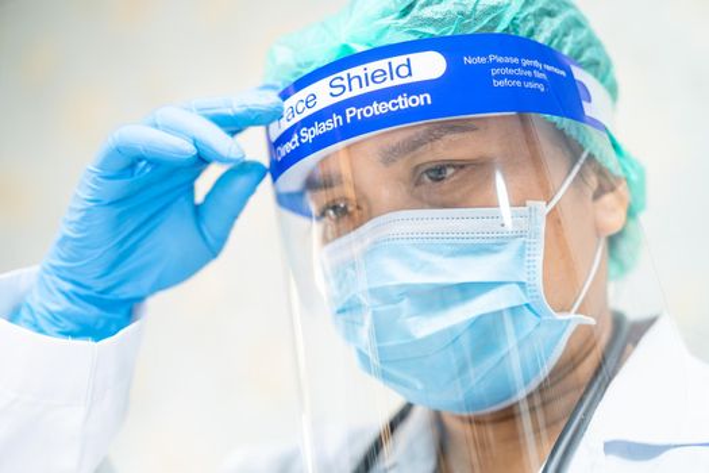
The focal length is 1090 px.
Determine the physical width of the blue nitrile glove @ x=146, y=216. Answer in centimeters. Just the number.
8.0
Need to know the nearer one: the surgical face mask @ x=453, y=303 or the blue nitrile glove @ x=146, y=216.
surgical face mask
